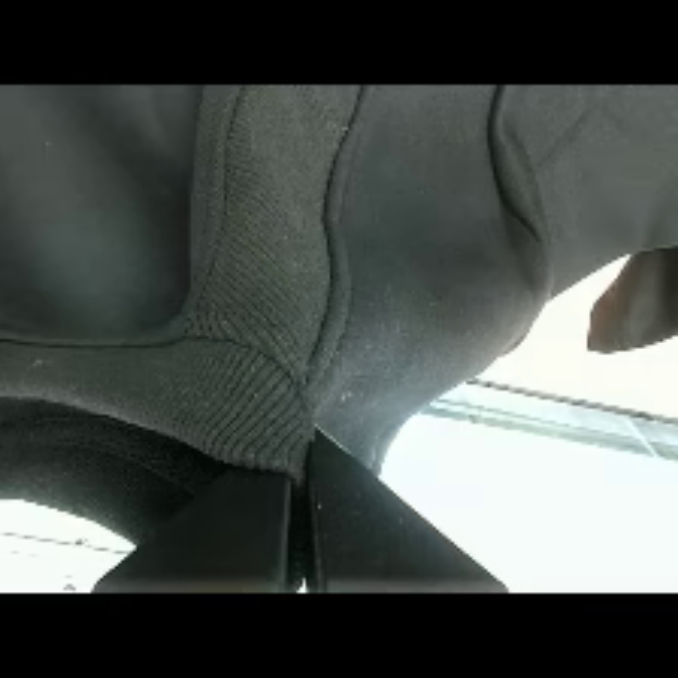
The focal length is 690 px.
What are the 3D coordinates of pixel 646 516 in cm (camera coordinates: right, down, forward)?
(23.6, 9.4, 46.5)

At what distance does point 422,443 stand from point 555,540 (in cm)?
12.2

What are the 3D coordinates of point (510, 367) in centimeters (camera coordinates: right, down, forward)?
(13.2, -0.5, 42.3)

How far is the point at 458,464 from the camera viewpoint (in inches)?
17.83

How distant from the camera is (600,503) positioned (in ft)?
1.519

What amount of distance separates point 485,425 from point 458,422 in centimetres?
1.8

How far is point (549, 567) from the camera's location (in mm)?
484

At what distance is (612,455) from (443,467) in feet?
0.355

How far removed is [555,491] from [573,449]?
0.108ft

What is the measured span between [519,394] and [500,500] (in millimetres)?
79

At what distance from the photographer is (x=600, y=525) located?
0.470m

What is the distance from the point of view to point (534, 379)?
1.396 ft

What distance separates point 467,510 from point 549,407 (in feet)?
0.291

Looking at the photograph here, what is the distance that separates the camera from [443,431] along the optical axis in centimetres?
44.4

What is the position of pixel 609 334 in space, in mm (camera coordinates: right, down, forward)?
(172, -22, 377)

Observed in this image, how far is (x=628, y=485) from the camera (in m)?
0.457

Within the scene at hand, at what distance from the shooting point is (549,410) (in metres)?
0.435

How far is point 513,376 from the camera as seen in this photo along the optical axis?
0.426 metres
